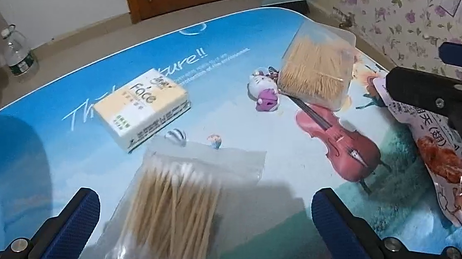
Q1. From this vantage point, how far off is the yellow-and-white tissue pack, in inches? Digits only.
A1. 7.1

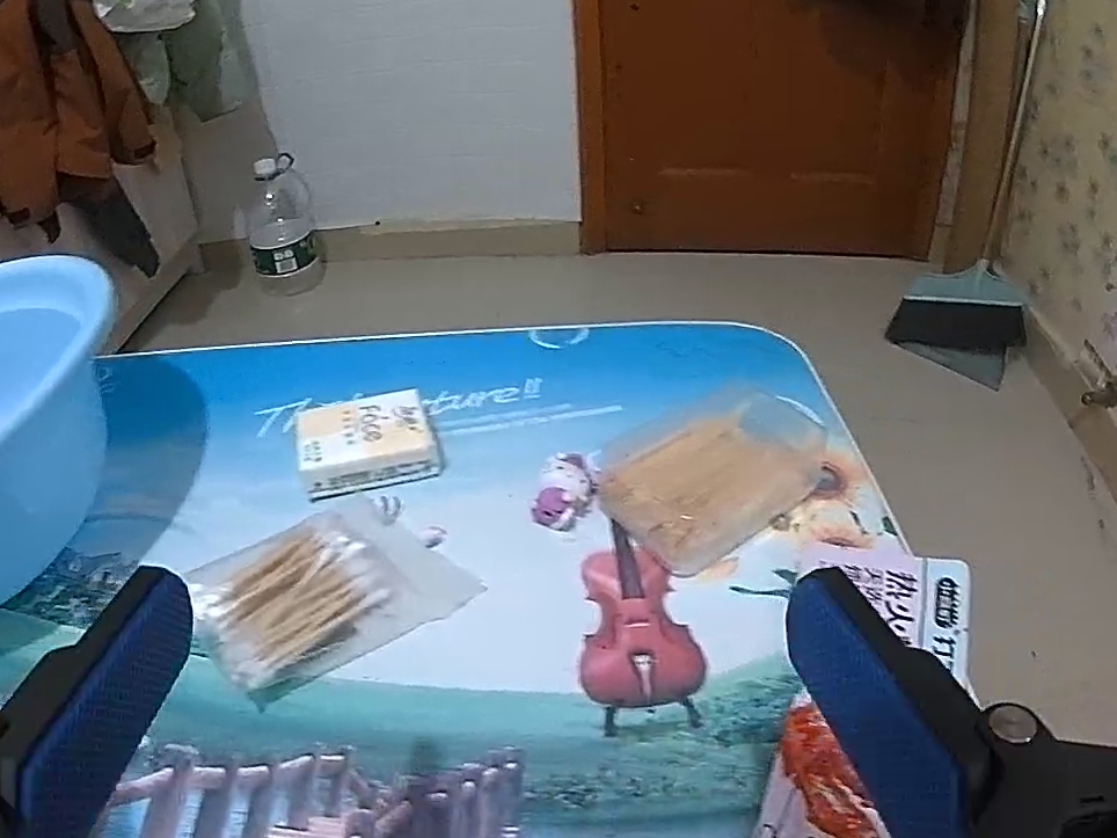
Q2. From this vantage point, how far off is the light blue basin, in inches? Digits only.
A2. 14.0

